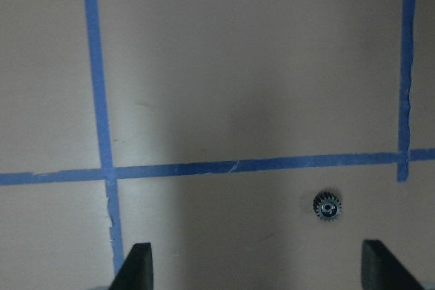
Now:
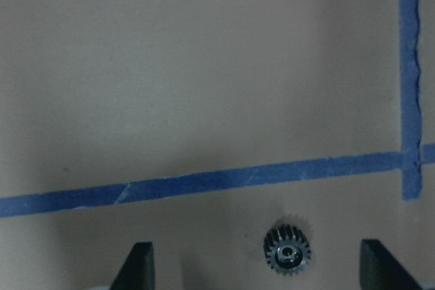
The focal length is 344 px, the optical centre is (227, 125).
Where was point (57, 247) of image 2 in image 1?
[190, 196]
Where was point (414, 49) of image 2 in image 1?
[407, 94]
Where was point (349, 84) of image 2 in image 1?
[369, 112]
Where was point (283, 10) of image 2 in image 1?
[335, 69]
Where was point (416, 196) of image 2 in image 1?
[404, 180]
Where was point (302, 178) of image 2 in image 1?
[339, 164]
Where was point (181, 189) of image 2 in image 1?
[268, 166]
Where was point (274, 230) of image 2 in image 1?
[321, 193]
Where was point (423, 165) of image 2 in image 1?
[409, 162]
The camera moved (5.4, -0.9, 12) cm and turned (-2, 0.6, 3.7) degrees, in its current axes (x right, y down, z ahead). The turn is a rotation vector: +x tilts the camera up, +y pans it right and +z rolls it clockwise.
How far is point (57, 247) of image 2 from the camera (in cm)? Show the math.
Match in image 1: (190, 196)
Lens distortion: small
Corrected for the turn = (190, 196) rotated by (2, -0.6, -3.7) degrees = (191, 186)
Shift in x = 191 - 57 = 134 px
Pixels from centre = 191 - 227 = -36 px
Depth = (focal length * move right - pixels from centre * move ahead) / shift = (344 * 5.4 - (-36) * 12) / 134 = (1857.6 - (-432)) / 134 = 2289.6 / 134 = 17.1 cm
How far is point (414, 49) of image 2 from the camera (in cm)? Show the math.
Match in image 1: (407, 94)
Lens distortion: small
Corrected for the turn = (407, 94) rotated by (2, -0.6, -3.7) degrees = (400, 71)
Shift in y = 71 - 49 = 22 px
Pixels from centre = 71 - 125 = -54 px
Depth = (focal length * move down - pixels from centre * move ahead) / shift = (344 * (-0.9) - (-54) * 12) / 22 = (-309.6 - (-648)) / 22 = 338.4 / 22 = 15.4 cm
